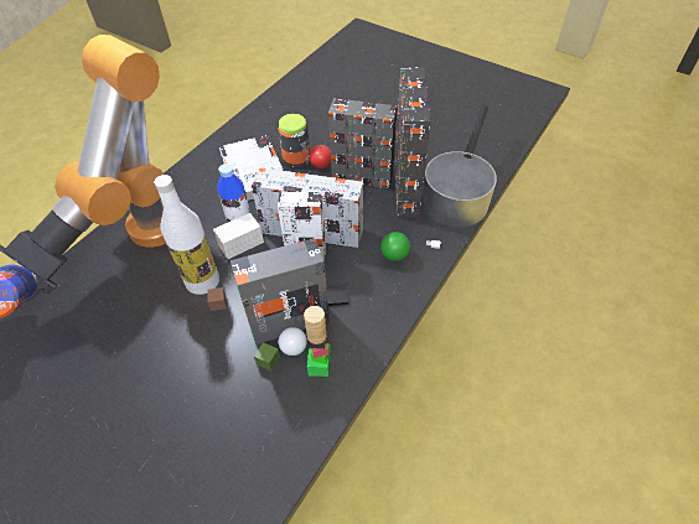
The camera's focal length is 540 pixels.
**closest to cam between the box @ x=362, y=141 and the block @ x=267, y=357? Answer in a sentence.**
I'd say the block.

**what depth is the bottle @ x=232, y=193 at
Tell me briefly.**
Close to 1.22 m.

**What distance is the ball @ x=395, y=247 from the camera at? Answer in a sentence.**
The camera is 1.20 m from the ball @ x=395, y=247.

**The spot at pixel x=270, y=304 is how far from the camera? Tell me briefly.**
Close to 1.03 m.

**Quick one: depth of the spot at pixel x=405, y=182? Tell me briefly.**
Roughly 1.24 m.

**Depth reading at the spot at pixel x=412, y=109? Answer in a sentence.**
I'd estimate 1.13 m.

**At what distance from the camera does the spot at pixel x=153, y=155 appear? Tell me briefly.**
Depth: 2.67 m.

